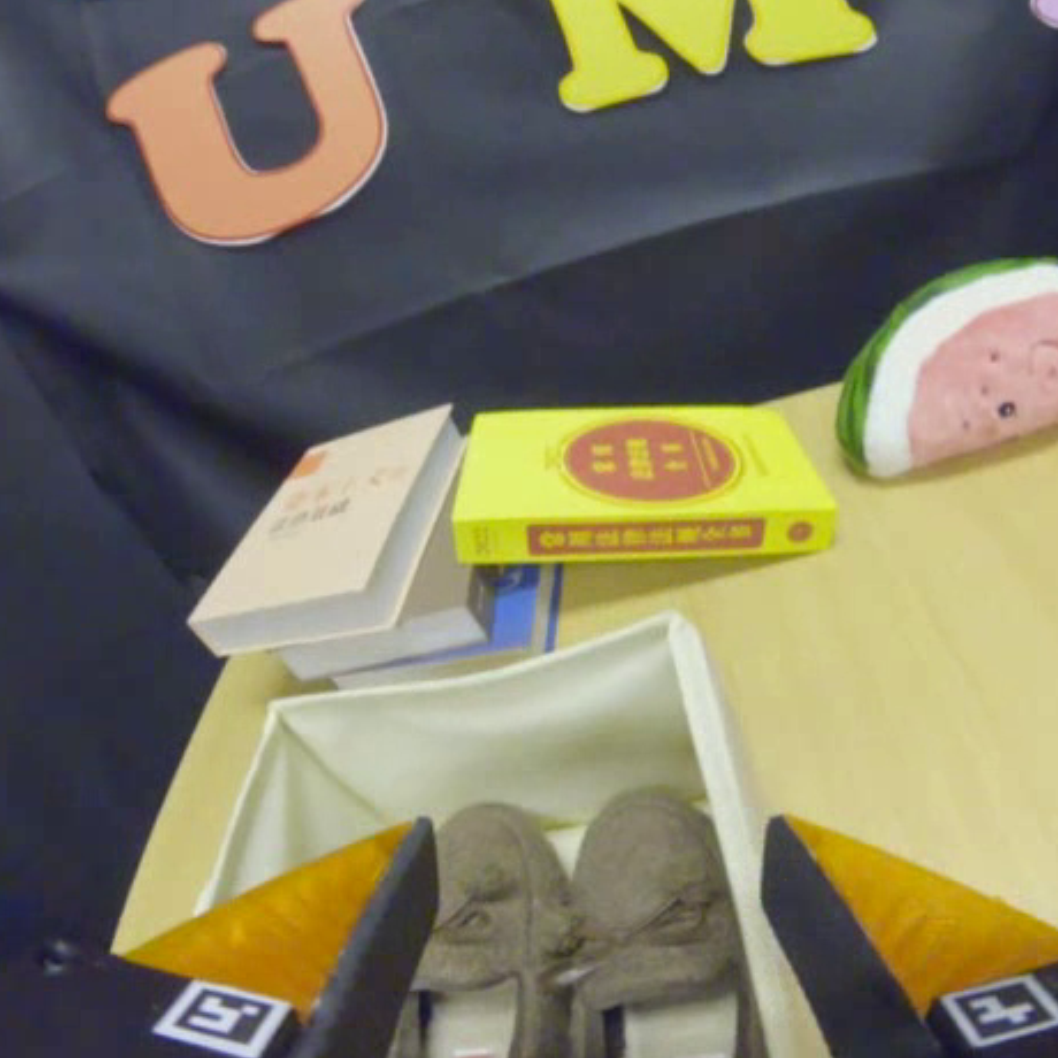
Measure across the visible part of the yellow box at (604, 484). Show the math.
Actual size ≈ 25.3 cm
Edge pixels: (459, 488), (820, 479)
Size in the image = √((820 - 459)² + (488 - 479)²) = 361 px
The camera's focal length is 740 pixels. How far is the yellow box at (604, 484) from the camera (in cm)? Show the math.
Depth = focal length × actual size / size in the image = 740 × 25.3 / 361 = 51.9 cm
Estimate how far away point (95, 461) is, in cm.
79.9
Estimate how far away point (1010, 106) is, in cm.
63.9
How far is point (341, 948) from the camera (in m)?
0.09
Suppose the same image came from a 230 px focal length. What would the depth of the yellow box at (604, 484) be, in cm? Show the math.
Depth = focal length × actual size / size in the image = 230 × 25.3 / 361 = 16.1 cm
